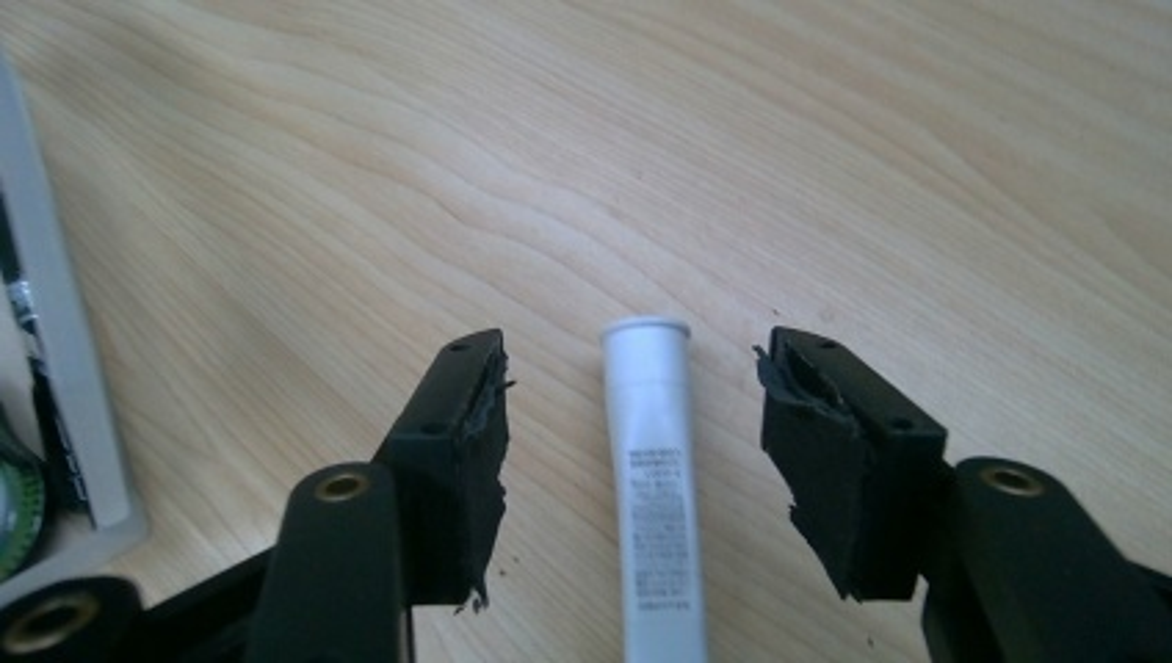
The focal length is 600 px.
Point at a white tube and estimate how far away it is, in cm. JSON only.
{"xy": [656, 484], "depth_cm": 15.1}
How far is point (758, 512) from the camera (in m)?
0.168
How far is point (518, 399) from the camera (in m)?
0.183
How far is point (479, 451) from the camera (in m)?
0.080
